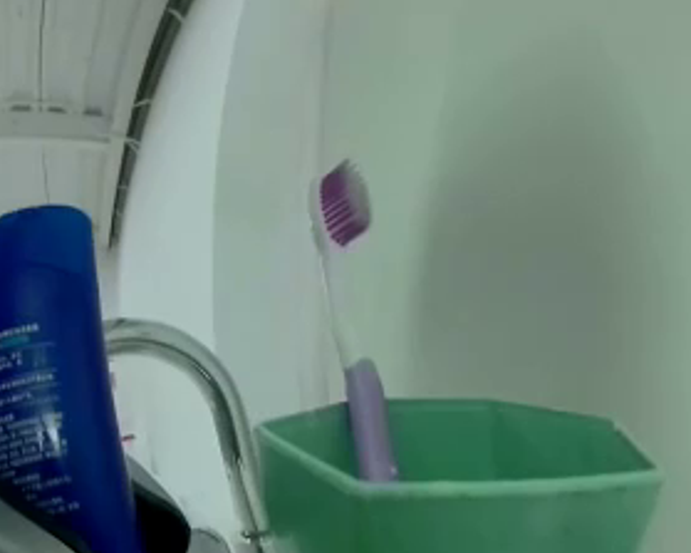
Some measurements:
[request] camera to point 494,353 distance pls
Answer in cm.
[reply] 32.3
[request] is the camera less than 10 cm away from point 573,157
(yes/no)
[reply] no
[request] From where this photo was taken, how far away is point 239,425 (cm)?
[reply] 24.2
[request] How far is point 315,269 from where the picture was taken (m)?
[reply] 0.616
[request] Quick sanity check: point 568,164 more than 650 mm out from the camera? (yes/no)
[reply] no
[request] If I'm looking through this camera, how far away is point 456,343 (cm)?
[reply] 36.2
